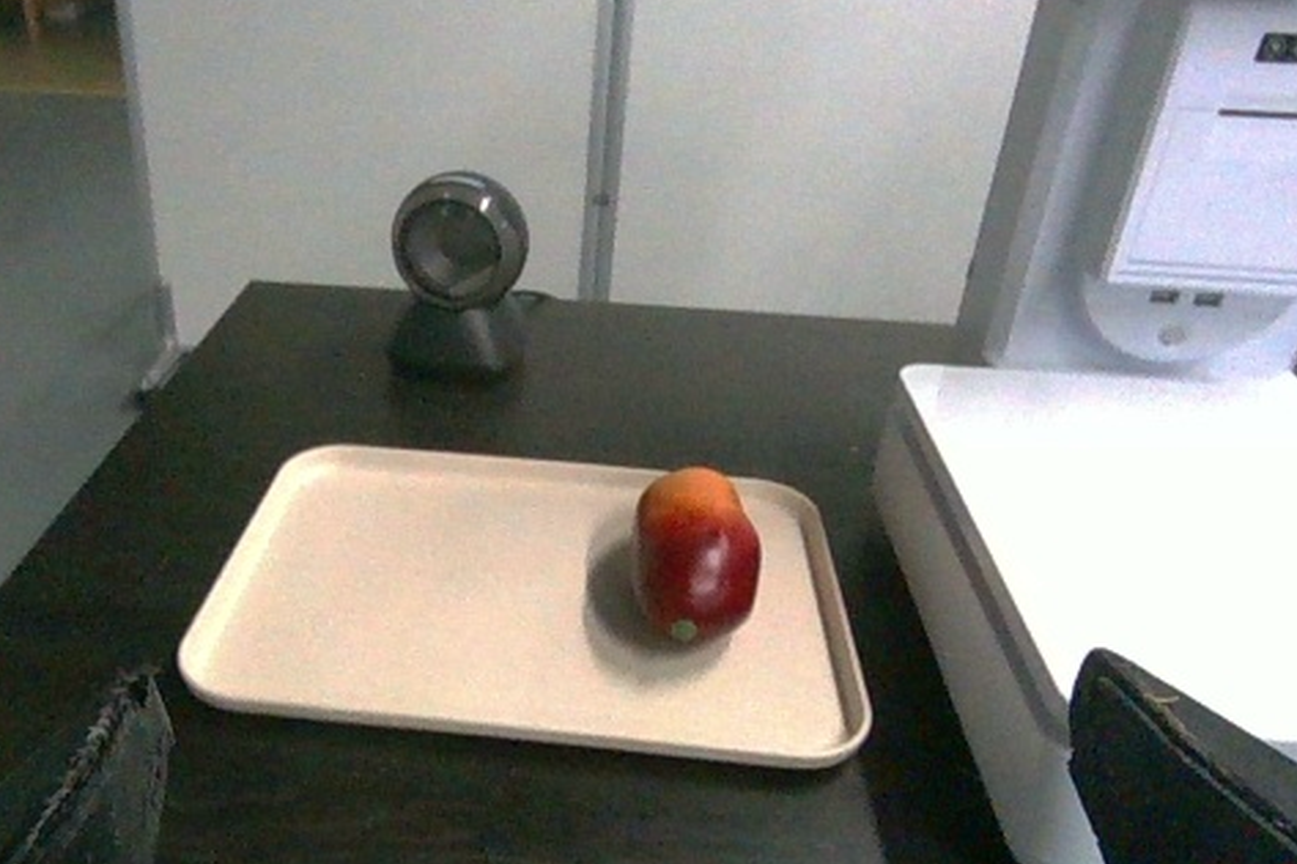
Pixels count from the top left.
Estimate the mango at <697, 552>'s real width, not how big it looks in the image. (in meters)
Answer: Roughly 0.057 meters.
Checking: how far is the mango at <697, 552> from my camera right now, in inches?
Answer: 19.4 inches.
